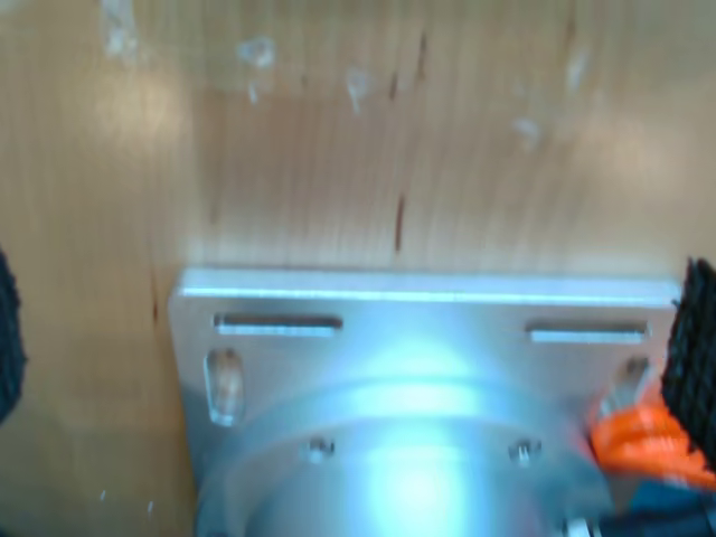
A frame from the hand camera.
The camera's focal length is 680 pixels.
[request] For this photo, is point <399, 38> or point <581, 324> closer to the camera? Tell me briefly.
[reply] Should be point <399, 38>.
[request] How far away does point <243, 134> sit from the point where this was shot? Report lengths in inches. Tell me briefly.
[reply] About 5.7 inches from the camera.
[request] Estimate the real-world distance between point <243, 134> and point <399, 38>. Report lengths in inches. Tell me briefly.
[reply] The distance is about 1.5 inches.
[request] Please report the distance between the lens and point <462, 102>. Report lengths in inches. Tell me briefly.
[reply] That's 5.5 inches.
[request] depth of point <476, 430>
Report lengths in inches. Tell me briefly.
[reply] Point <476, 430> sits about 7.1 inches away.
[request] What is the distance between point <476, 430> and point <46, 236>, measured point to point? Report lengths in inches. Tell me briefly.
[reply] About 4.6 inches, straight-line.
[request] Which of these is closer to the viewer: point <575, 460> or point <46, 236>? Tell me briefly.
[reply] Point <46, 236> is closest.
